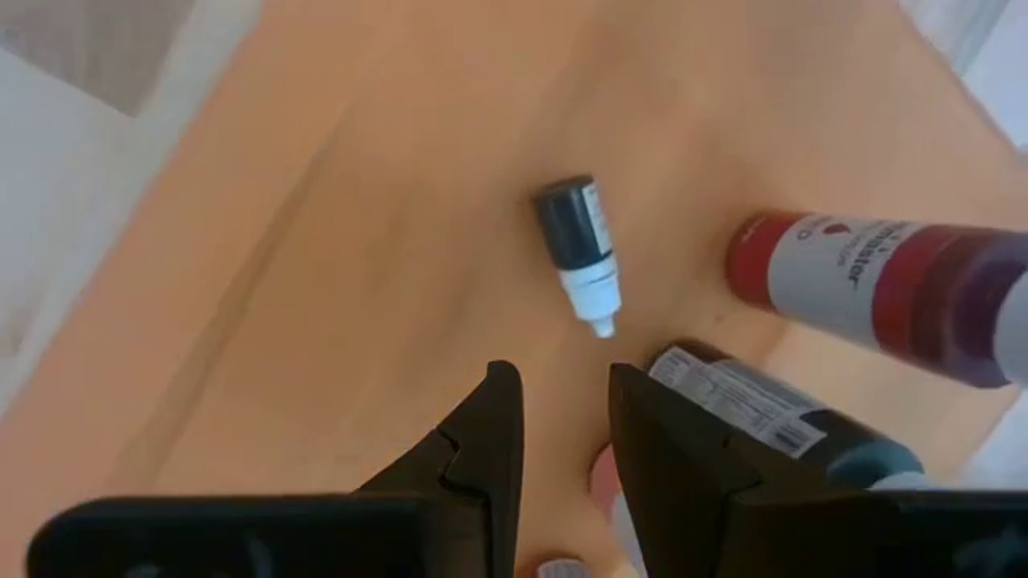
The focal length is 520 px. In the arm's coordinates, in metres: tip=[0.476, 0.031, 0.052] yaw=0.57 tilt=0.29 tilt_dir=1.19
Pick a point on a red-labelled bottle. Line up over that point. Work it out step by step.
Red-labelled bottle: pixel (911, 288)
Where the gripper would land: (505, 316)
Offset right in the picture ≈ 0.077 m
Offset up in the picture ≈ 0.018 m
Picture right, in the arm's axes = (cos(yaw), sin(yaw)) = (cos(0.57), sin(0.57)) = (0.842, 0.540)
Picture up, in the arm's axes = (-sin(yaw), cos(yaw)) = (-0.540, 0.842)
Move = offset right × picture right + offset up × picture up = 0.077 × (0.842, 0.540) + 0.018 × (-0.540, 0.842) = (0.055, 0.057) m
Target = tip + move = (0.476, 0.031) + (0.055, 0.057) = (0.531, 0.088) m
Length of the move = √(0.055² + 0.057²) = 0.079 m
Lined up already (within 0.02 m)? 0.079 ≥ 0.02, so no
